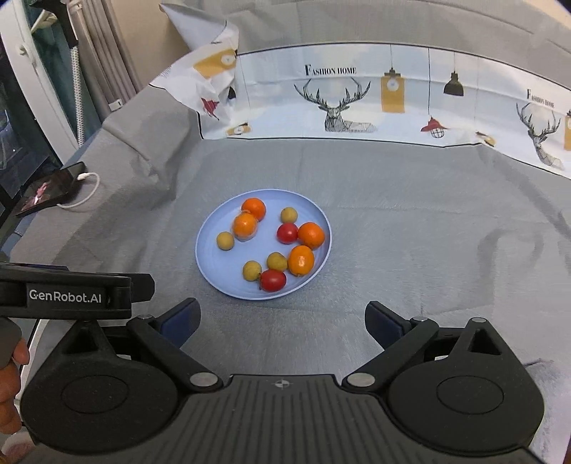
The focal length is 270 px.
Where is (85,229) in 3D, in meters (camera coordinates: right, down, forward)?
(-0.271, -0.013, 0.292)

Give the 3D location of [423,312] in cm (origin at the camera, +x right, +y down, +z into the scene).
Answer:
(17.3, 9.1, 29.1)

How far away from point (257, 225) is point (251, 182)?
129mm

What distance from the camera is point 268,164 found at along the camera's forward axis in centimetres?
51.1

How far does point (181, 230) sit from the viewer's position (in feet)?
1.42

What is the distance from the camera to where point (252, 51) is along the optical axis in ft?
1.78

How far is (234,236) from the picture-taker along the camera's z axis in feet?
1.31

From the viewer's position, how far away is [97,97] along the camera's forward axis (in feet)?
2.16

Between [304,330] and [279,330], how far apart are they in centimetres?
3.0

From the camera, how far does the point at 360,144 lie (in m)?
0.52

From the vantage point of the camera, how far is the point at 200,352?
303 mm

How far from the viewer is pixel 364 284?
0.33m

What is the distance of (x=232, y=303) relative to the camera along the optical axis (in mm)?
337

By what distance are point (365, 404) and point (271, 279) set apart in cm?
28.3

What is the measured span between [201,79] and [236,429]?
2.192 ft

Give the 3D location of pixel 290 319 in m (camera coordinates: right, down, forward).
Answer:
(0.009, 0.098, 0.315)

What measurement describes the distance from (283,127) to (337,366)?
20.26 inches

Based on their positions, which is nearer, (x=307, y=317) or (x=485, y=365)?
(x=485, y=365)

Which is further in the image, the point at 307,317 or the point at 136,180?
the point at 136,180

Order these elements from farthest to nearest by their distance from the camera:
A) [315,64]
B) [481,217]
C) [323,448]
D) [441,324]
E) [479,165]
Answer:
1. [315,64]
2. [479,165]
3. [481,217]
4. [441,324]
5. [323,448]

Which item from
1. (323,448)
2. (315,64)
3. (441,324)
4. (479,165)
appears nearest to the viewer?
(323,448)

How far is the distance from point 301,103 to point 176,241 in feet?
1.52

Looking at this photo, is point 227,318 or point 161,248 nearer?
point 227,318
